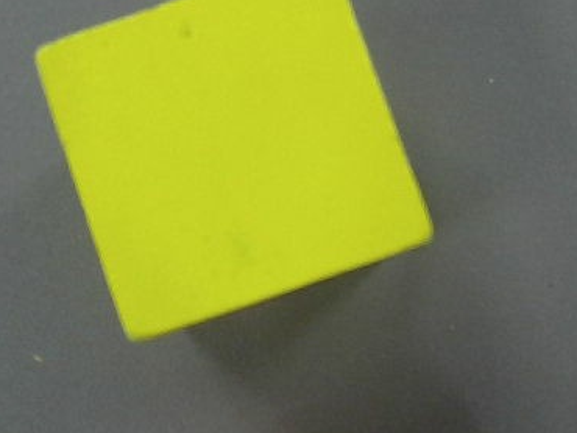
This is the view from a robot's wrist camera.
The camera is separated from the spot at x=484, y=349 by 158 mm.
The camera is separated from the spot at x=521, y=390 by 157 mm.
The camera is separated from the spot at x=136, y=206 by 110 mm.
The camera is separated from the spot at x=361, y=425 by 157 mm.
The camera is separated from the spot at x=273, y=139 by 111 mm.
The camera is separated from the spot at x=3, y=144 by 164 mm.
